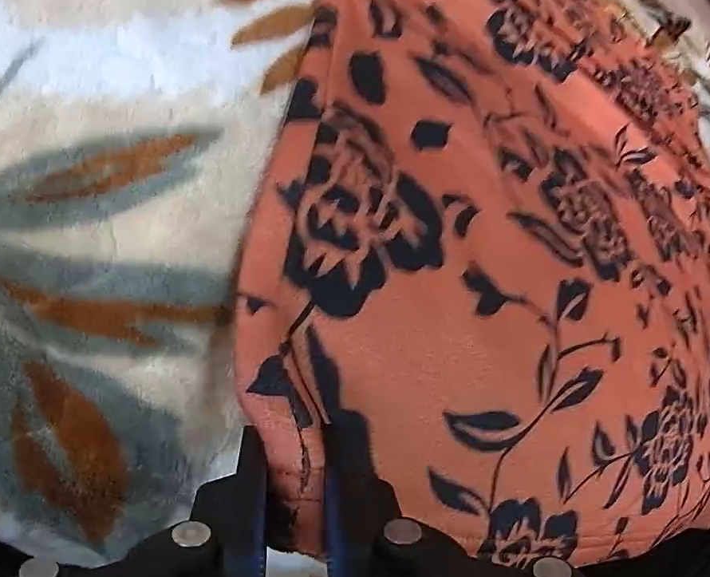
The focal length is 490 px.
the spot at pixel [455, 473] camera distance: 5.8 inches
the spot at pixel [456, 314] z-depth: 6.2 inches
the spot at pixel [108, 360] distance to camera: 4.2 inches
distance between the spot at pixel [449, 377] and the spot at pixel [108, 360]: 3.9 inches
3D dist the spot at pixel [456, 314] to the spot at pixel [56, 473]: 5.0 inches
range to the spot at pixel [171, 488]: 4.4 inches
